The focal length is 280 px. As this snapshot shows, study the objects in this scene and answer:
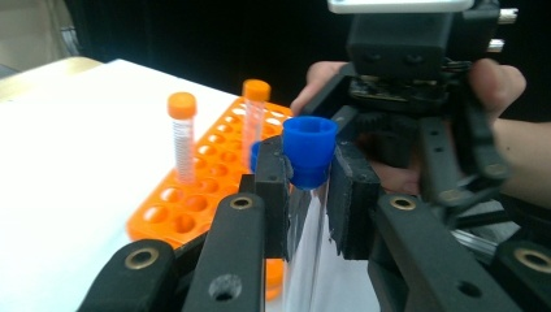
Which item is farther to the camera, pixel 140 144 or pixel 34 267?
pixel 140 144

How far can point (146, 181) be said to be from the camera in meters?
0.304

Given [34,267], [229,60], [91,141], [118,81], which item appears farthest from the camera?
[229,60]

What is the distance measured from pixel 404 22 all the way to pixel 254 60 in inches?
40.22

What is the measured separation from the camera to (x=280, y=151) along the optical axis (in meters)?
0.099

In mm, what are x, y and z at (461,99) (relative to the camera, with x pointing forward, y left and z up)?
(143, -95, 29)

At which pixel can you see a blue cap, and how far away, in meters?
(309, 146), 0.091 meters

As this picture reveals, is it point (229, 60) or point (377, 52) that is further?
point (229, 60)

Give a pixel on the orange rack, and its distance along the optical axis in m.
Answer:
(195, 208), 0.234 m

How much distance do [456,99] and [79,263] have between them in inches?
11.32

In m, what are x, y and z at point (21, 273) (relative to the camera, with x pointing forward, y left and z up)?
(0.212, 0.191, -0.089)

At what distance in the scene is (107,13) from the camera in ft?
3.864

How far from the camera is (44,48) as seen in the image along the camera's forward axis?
4.778ft

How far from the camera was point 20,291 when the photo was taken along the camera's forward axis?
0.202 metres

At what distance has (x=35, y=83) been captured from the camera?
445 millimetres

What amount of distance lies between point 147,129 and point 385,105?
32.2 centimetres

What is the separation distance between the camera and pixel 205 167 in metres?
0.267

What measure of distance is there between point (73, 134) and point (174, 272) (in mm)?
366

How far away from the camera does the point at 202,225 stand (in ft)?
0.708
